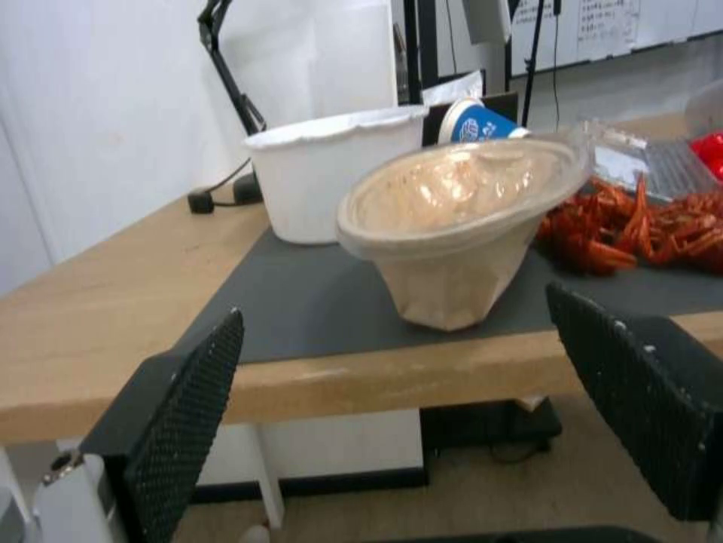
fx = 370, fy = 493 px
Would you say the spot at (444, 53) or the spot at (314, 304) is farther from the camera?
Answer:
the spot at (444, 53)
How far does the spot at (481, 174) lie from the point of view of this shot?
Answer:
31.5 centimeters
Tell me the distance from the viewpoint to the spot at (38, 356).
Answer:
29.8 centimeters
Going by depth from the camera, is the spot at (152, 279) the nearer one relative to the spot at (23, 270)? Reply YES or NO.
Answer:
YES
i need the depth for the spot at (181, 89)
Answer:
80.0 centimeters
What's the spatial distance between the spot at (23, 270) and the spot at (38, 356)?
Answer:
76.1 centimeters
